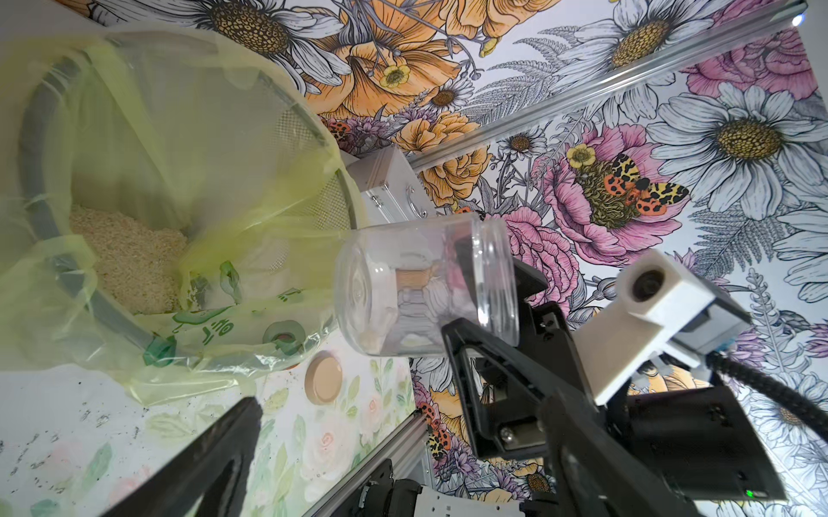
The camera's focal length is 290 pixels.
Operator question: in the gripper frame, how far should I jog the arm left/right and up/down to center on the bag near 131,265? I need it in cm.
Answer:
30.6 cm left / 7.2 cm down
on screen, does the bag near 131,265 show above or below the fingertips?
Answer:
above
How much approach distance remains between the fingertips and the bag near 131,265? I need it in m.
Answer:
0.221 m
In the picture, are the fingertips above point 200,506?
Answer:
yes
